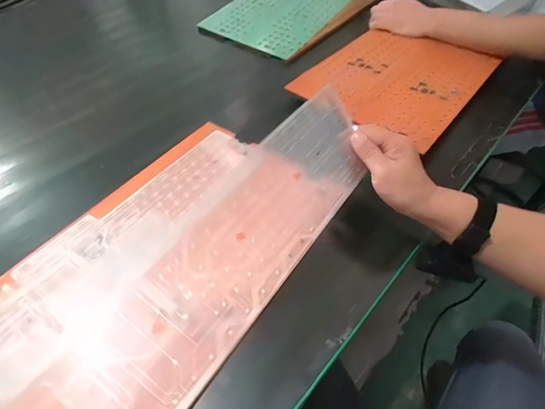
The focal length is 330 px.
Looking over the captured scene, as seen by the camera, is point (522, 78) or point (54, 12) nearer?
point (522, 78)

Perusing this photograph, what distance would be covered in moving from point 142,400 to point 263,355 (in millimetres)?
342

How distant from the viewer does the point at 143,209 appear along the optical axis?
0.47 m

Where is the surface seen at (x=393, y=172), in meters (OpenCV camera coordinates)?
(0.135, -0.036, 0.364)

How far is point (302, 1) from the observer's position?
81.5 cm

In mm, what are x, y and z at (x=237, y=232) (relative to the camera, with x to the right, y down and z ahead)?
(-33, 28, 326)

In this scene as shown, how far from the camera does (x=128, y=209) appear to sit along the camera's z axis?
18.35 inches

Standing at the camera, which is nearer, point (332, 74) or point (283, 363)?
point (283, 363)

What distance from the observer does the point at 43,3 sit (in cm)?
207.3

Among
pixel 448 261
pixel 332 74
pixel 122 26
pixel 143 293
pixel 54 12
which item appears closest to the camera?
pixel 143 293

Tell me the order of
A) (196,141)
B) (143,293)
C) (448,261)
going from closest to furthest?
(143,293) < (448,261) < (196,141)

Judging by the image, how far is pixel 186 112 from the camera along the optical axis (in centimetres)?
273.0

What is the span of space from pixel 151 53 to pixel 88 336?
8.804ft

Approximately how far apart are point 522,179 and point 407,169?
1.13m

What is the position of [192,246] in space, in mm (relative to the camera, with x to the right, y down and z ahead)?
(-72, 38, 308)

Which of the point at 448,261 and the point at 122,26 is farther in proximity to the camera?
the point at 122,26

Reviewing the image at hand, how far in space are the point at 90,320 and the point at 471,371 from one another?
2.092 feet

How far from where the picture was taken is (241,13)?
2.676 feet

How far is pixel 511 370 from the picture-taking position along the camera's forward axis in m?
0.55

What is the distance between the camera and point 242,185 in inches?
19.36

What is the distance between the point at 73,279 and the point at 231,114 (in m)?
2.33

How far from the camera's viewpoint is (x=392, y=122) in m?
0.54

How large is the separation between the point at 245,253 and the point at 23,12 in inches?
98.26
